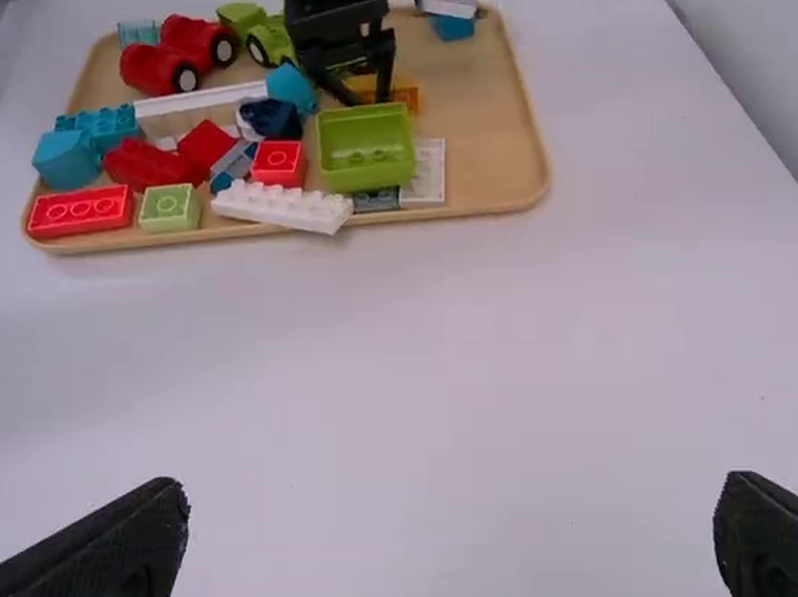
Specify the displacement of the fingertips to the wooden tray at (x=475, y=104), resolved along the gripper's left-right, up-down and forward-back axes. In cm, please. No need to be exact.
=> 2 cm right, 2 cm up and 43 cm forward
Check whether the green block at (x=169, y=209) sits less than 48 cm away from the jaw tips. (Y/N)
=> Y
